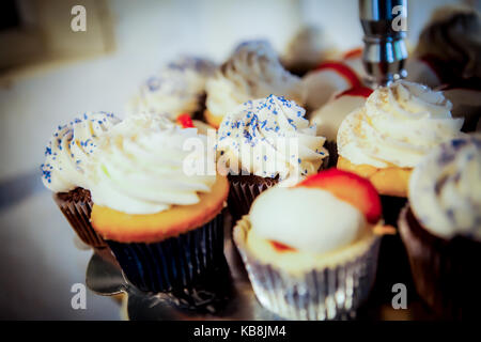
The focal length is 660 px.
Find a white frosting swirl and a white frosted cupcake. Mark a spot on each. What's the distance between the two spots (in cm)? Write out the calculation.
White frosting swirl: at (148, 166), depth ≈ 33.3 cm
White frosted cupcake: at (312, 246), depth ≈ 29.4 cm
Offset in the image plane ≈ 8.7 cm
Depth offset = 33.3 − 29.4 = 3.9 cm
Total distance = √(offset in the image plane² + depth offset²) = √(8.7² + 3.9²) = 9.5 cm
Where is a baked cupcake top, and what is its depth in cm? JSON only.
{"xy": [314, 220], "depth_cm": 29.2}
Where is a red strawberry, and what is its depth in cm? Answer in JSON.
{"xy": [348, 190], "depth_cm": 30.5}
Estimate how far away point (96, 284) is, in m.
0.37
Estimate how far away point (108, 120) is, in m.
0.40
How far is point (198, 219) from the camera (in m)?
0.34
